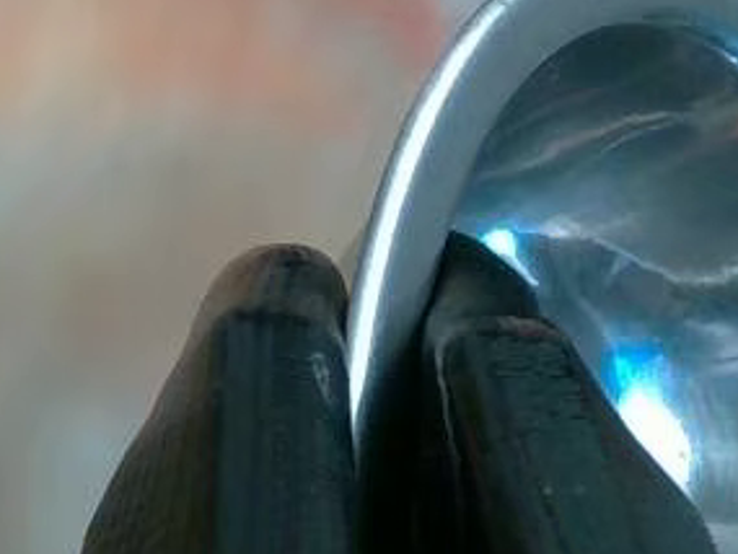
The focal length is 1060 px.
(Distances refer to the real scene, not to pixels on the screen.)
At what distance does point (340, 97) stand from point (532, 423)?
23.4cm

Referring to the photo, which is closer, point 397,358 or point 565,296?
point 397,358

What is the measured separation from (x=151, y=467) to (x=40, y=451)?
0.13 m

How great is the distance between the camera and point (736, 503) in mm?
165

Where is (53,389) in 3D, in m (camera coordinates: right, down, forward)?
(-0.060, 0.021, 0.198)

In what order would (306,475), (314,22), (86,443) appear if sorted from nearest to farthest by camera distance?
1. (306,475)
2. (86,443)
3. (314,22)

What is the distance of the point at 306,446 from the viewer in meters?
0.06

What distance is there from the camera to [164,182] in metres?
0.24

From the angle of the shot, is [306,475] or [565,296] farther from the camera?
[565,296]

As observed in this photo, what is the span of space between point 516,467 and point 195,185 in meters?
0.19

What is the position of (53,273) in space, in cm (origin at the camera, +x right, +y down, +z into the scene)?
(-6.5, -0.1, 21.2)

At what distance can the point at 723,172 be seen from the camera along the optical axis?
0.504ft

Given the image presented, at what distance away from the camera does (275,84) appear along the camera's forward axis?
28.2 centimetres

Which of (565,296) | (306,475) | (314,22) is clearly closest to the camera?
(306,475)

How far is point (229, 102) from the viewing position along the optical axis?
269mm

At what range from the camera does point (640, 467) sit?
0.222 ft

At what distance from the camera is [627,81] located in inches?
5.31

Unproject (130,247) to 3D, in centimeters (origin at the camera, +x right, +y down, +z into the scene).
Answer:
(-5.2, -0.7, 22.6)

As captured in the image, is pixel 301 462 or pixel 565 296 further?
pixel 565 296

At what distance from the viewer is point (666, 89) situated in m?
0.14

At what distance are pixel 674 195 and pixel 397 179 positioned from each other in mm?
79

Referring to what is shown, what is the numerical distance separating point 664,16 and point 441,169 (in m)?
0.05

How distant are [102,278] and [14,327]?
2.4 centimetres
